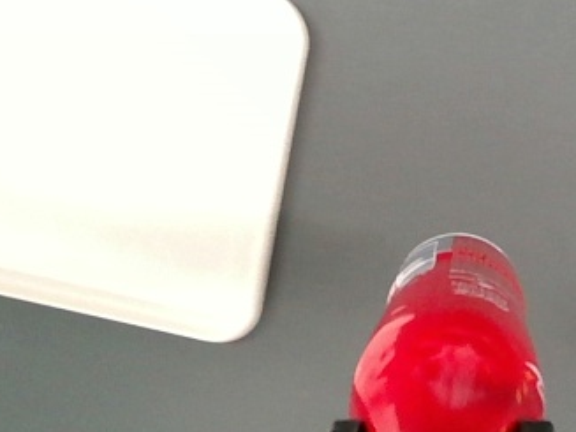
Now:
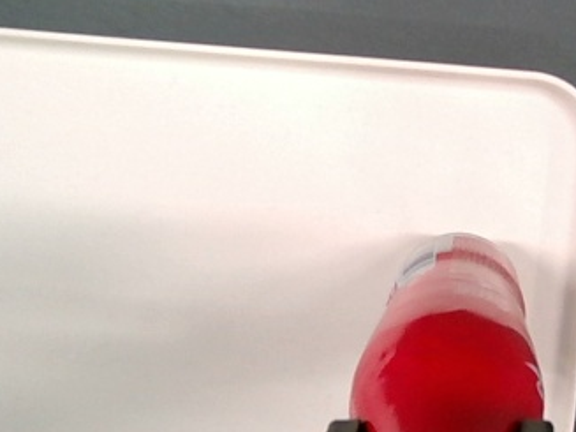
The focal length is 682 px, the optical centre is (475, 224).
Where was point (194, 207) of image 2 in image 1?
[44, 47]
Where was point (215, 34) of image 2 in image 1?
out of view
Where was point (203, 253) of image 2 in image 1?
[46, 78]
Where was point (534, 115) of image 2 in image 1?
[268, 21]
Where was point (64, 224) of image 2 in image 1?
out of view
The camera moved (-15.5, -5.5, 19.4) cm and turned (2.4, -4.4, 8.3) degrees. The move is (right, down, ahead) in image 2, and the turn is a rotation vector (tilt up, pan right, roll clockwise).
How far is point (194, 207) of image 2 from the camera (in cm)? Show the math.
In image 1: (44, 47)
Lens distortion: too large to triangulate
Estimated depth ~ 32.1 cm
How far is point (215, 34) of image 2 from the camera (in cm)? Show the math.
In image 1: out of view, so can't triangulate
Estimated depth ~ 31.0 cm
